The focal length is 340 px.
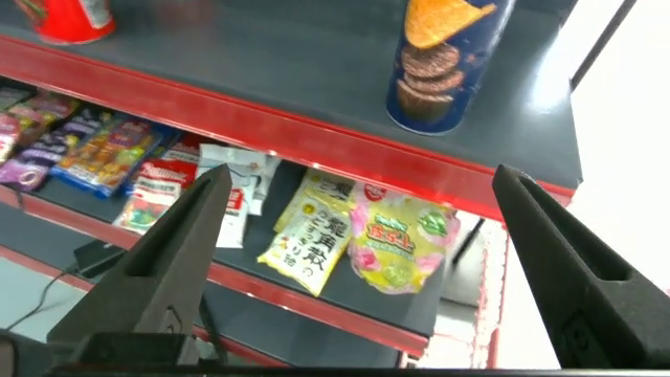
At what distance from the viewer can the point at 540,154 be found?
0.849 feet

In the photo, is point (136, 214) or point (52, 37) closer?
point (52, 37)

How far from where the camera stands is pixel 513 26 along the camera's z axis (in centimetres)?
38.9

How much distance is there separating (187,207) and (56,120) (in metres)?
0.980

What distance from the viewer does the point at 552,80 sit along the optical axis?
32.7 centimetres

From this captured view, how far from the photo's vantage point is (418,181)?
0.272m

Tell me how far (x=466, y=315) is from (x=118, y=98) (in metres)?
1.097

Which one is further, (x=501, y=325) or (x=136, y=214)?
(x=136, y=214)

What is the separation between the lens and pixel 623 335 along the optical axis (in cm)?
6.6

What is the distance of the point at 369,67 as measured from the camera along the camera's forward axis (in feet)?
1.060

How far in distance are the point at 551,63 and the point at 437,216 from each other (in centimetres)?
23.7

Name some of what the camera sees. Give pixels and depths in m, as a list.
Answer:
- dark blue chip can (440, 58): 0.214 m

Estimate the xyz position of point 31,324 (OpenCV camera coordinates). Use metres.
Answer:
(-0.927, 0.418, 1.060)

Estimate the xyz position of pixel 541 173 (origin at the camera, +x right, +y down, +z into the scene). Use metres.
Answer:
(0.154, -0.012, 0.249)

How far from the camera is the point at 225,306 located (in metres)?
0.979

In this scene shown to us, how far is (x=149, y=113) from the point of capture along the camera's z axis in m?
0.317

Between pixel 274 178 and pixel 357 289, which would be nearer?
pixel 357 289

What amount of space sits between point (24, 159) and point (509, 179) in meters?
0.979
